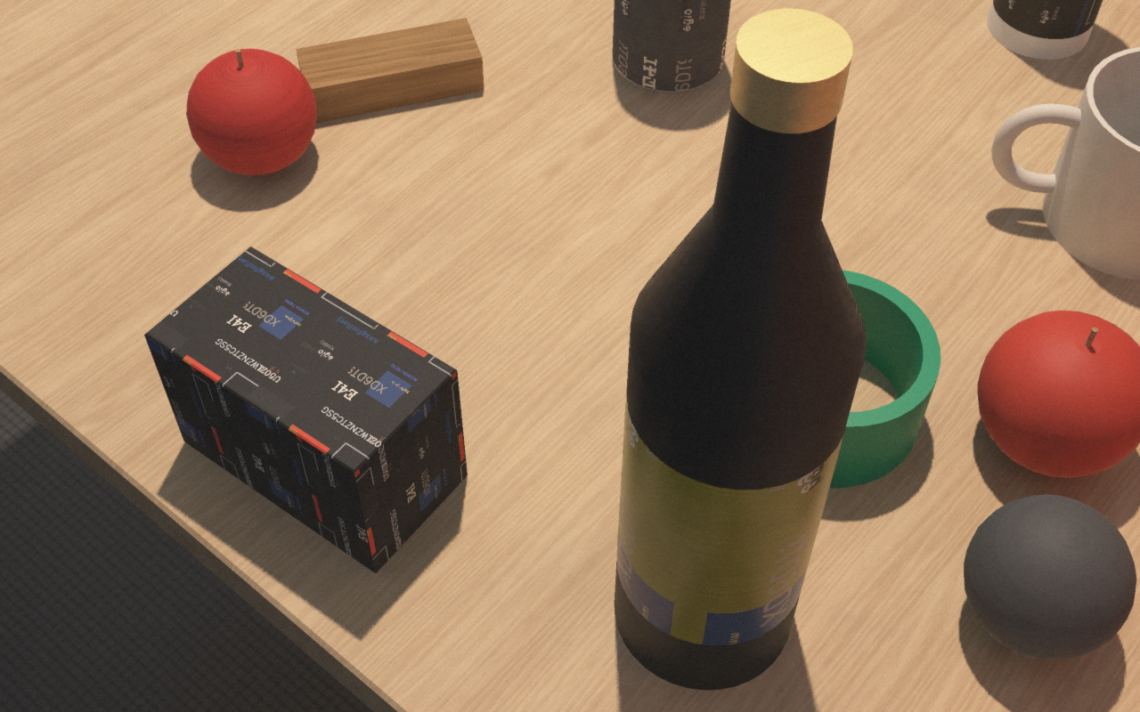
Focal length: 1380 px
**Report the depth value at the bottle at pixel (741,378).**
414 mm

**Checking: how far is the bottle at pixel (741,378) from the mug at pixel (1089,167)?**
353 mm

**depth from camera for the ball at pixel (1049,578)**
530 mm

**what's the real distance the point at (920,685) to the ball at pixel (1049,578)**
74 mm

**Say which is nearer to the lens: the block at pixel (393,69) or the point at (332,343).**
The point at (332,343)

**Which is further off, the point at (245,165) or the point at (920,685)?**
The point at (245,165)

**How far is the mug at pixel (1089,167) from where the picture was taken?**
682 mm

